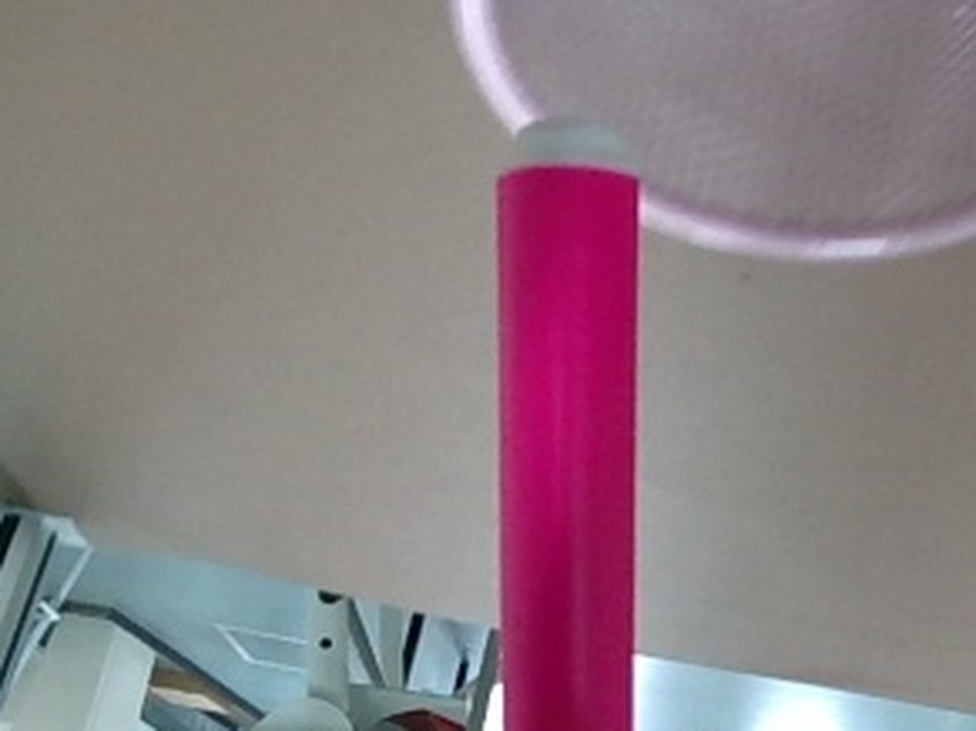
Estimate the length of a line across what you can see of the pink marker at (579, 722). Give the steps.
Actual size ≈ 1.4 cm
Endpoints: (504, 722), (632, 722)
Size in the image = 632 − 504 = 128 px
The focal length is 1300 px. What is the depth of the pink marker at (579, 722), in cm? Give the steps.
Depth = focal length × actual size ÷ size in the image = 1300 × 1.4 ÷ 128 = 14.2 cm
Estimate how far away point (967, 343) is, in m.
0.41
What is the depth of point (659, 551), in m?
0.63
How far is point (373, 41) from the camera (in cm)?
32.5
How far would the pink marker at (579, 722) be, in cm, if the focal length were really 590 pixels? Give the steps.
Depth = focal length × actual size ÷ size in the image = 590 × 1.4 ÷ 128 = 6.5 cm
